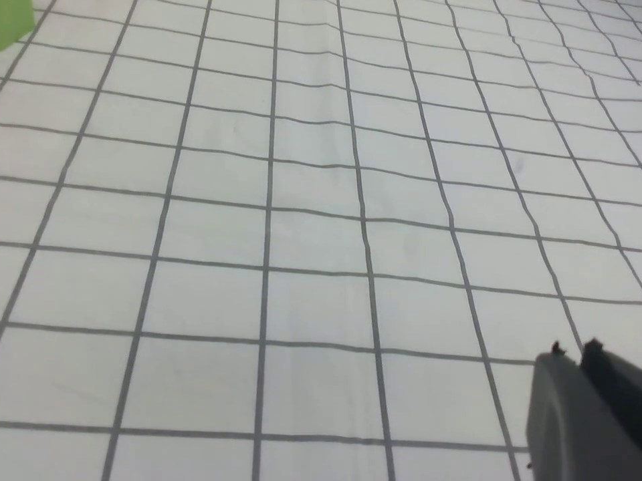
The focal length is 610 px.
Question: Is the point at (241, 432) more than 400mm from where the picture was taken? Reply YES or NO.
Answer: NO

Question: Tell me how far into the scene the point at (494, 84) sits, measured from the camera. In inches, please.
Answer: Somewhere near 16.9in.

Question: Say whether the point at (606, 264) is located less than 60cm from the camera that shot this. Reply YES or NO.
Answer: YES

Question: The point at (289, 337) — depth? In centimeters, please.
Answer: Close to 24.6cm.

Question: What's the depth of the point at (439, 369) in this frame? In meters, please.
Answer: Approximately 0.247m.

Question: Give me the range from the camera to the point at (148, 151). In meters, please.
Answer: Its depth is about 0.314m.

